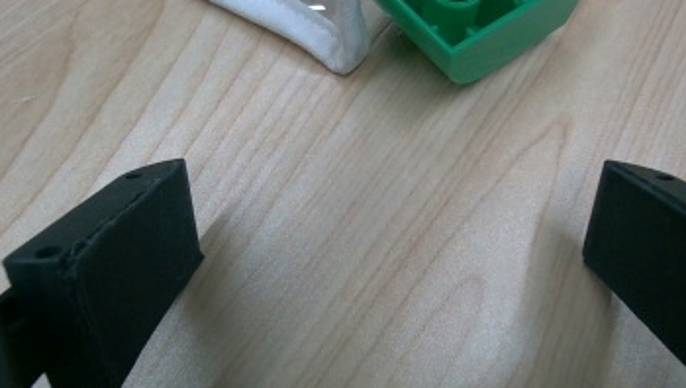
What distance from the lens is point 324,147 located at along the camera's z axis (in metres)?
0.11

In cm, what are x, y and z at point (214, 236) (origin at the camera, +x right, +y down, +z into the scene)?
(-2.9, 1.0, 9.9)

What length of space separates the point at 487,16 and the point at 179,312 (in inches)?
3.83

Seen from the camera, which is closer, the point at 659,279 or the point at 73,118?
the point at 659,279

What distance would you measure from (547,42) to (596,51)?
0.01 meters

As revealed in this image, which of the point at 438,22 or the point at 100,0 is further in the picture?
the point at 100,0

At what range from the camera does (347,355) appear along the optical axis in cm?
8.8

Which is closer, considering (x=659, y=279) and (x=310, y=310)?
(x=659, y=279)

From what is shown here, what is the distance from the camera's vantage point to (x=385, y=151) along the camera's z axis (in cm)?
10.6

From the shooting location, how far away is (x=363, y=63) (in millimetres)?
117

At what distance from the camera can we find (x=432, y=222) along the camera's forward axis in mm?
98

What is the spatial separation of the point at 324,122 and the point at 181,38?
5.0 cm

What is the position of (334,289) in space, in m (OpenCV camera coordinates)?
(-0.002, 0.021, 0.093)

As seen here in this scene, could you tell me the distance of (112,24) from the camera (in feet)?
0.41

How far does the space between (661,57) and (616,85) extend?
1.8 centimetres

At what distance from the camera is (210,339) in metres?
0.09

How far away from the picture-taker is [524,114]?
0.11m
